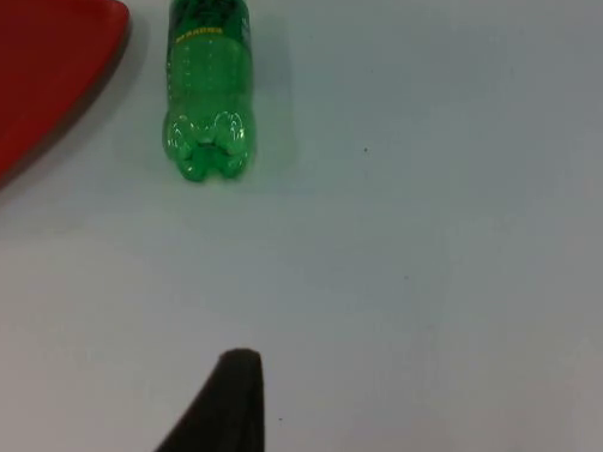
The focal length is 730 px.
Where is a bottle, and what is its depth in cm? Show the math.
Pixel: (209, 119)
Edge pixels: (167, 63), (251, 63)
Apparent size = 251 - 167 = 84 px
Real size ≈ 6.0 cm
Depth = focal length * real size / apparent size = 730 * 6.0 / 84 = 52.1 cm
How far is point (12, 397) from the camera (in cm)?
41.1
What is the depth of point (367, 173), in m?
0.518
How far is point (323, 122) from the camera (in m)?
0.552
